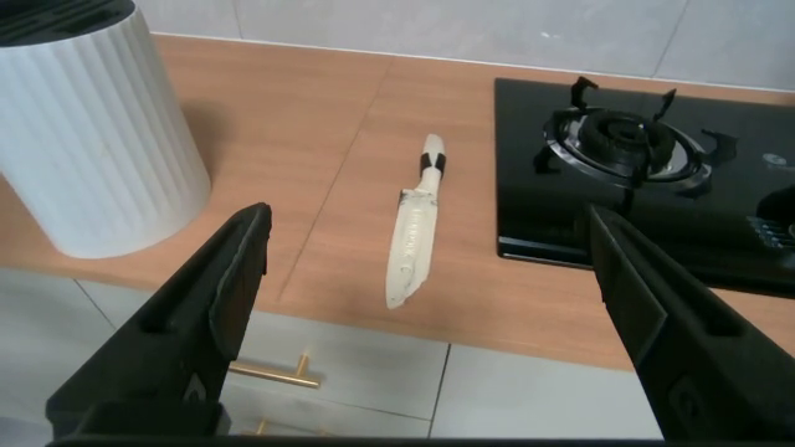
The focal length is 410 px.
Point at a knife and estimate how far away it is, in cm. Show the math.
Pixel: (414, 229)
Edge pixels: (396, 219), (436, 225)
Apparent size = √((436 - 396)² + (225 - 219)²) = 40 px
Physical size ≈ 4.0 cm
Distance from the camera = focal length · physical size / apparent size = 410 · 4.0 / 40 = 41.0 cm
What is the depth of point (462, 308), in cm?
35.7
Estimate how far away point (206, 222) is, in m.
0.416
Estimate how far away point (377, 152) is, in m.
0.518
